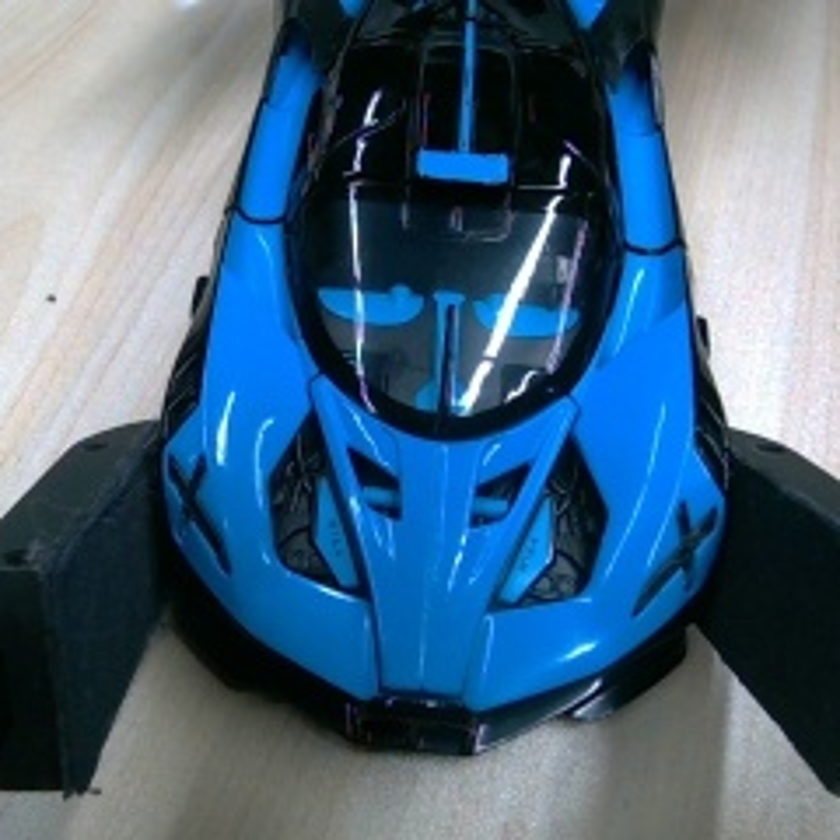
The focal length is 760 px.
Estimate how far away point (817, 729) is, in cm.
6.9
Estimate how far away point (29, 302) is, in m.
0.128
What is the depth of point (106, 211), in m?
0.137
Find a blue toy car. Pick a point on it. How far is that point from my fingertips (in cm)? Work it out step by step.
Where the fingertips would meet: at (418, 470), depth ≈ 11.4 cm
Blue toy car: at (442, 418), depth ≈ 8.2 cm
Forward = object depth − fingertip depth = 8.2 − 11.4 = -3.2 cm
Right of the fingertips ≈ 0.0 cm
Down from the fingertips ≈ -0.8 cm
Distance = √(forward² + right² + down²) = √((-3.2)² + 0.0² + (-0.8)²) = 3.3 cm
